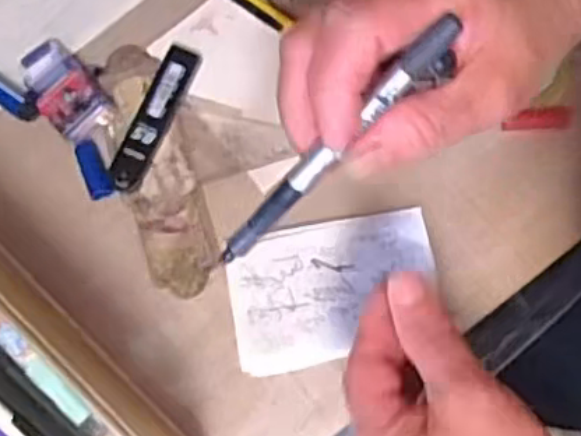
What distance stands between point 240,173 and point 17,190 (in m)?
0.121

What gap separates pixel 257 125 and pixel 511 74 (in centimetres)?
19.8

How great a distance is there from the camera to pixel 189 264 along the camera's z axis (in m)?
0.454

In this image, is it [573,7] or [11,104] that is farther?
[11,104]

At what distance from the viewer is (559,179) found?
462mm

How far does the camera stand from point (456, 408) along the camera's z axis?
30.1cm

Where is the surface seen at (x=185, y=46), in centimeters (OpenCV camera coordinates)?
(-5.7, -9.4, 48.0)

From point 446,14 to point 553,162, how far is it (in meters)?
0.215

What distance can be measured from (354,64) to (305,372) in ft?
0.704

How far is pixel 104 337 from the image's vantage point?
0.448 metres

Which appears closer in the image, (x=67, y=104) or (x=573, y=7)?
(x=573, y=7)

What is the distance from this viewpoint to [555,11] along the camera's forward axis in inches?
12.04

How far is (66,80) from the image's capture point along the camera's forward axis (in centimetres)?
46.3

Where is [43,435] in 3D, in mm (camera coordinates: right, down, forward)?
(-119, 106, 420)

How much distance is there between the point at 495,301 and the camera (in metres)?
0.445

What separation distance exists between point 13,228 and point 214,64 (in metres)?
0.140

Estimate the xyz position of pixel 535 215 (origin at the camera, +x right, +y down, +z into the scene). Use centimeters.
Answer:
(13.5, -0.1, 45.8)

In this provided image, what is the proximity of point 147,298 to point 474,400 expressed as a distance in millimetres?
210

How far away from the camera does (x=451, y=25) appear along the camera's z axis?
0.273 meters

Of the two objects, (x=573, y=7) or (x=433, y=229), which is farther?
(x=433, y=229)

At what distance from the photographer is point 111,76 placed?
0.477 meters
